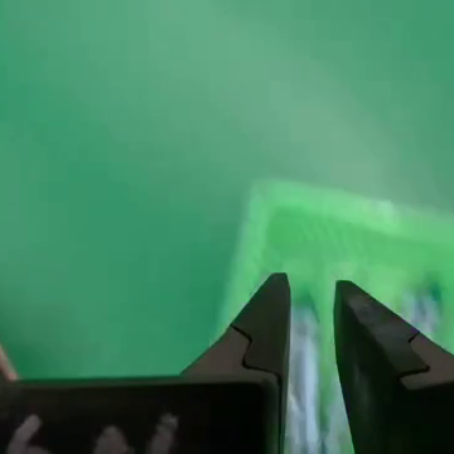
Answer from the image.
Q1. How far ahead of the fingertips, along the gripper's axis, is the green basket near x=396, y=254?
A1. about 95 mm

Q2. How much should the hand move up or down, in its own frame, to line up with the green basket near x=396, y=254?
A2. down: 30 mm

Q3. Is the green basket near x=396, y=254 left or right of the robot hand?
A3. right

